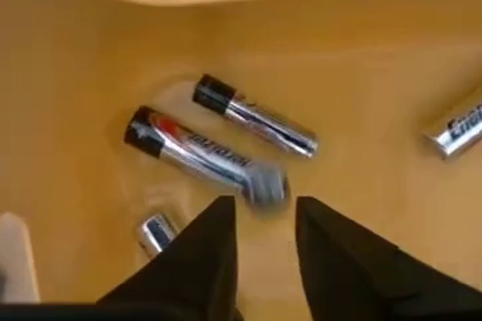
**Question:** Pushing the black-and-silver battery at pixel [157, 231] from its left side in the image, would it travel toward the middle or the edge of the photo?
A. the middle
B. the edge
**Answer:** A. the middle

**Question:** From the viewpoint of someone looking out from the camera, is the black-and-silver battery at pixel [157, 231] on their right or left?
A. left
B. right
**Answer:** A. left

